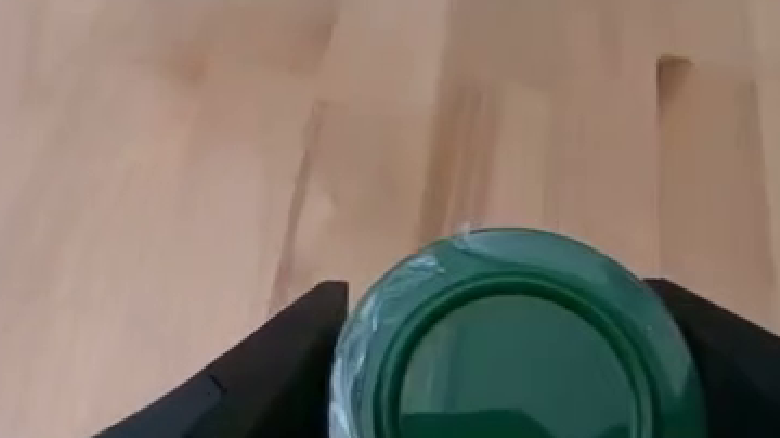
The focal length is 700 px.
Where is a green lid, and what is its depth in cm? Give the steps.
Position in the image: (516, 415)
Edges: (328, 405), (703, 405)
Span in the image = 703 - 328 = 375 px
Real span ~ 4.3 cm
Distance from the camera = focal length * real span / span in the image = 700 * 4.3 / 375 = 8.0 cm
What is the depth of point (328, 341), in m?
0.088
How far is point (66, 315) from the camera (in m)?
0.231
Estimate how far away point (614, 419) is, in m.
0.079
